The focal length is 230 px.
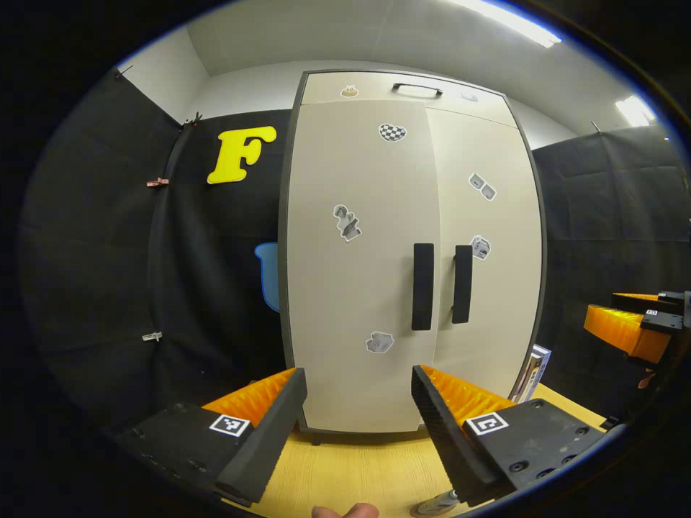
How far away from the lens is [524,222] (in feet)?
1.072

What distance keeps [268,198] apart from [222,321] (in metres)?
0.596

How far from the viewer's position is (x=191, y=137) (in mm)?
799

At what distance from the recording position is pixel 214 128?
826mm

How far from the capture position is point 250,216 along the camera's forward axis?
0.847 meters

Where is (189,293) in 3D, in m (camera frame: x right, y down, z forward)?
(-0.645, 0.159, 0.783)

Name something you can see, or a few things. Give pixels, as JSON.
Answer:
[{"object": "wooden table", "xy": [359, 467]}, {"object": "thin box", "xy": [530, 375]}, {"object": "tall beige cabinet", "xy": [359, 288]}]

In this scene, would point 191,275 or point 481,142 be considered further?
point 191,275

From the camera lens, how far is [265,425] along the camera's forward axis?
70 mm

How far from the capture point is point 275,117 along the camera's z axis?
872mm

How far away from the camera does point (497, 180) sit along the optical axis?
1.069 ft

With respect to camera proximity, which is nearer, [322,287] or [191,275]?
[322,287]

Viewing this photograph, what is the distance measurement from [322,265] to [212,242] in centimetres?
69.4

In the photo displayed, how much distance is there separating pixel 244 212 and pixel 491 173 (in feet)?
2.766

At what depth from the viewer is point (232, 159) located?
0.833m

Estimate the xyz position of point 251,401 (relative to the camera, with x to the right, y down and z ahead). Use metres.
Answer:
(-0.050, 0.083, 0.090)

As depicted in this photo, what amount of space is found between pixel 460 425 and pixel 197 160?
1197 mm

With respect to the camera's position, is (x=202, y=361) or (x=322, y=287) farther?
(x=202, y=361)
